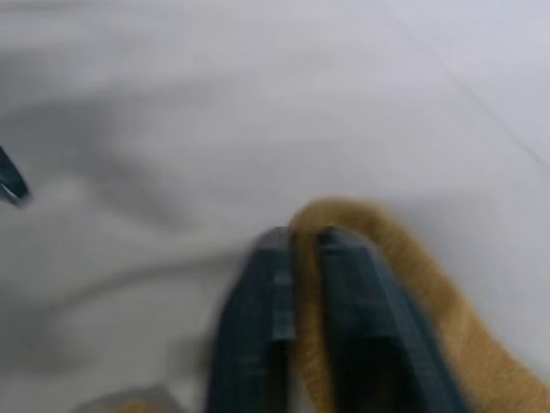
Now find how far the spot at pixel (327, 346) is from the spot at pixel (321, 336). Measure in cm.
About 0.9 cm

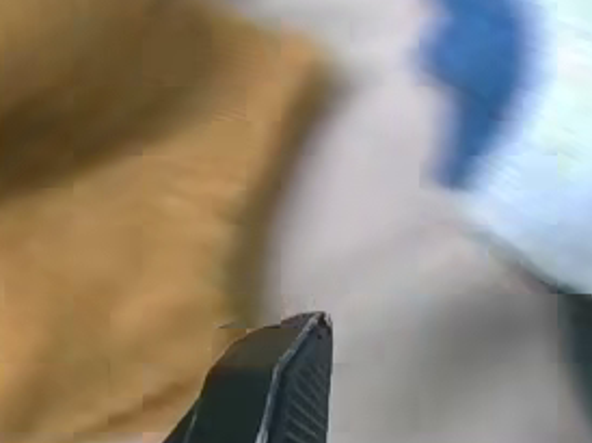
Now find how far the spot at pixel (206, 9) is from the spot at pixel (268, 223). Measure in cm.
About 5.6 cm

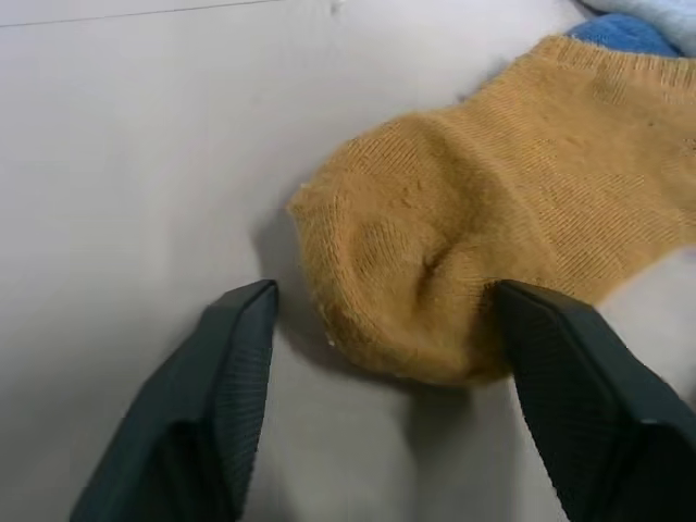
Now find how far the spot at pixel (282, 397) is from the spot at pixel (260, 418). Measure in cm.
About 0.7 cm

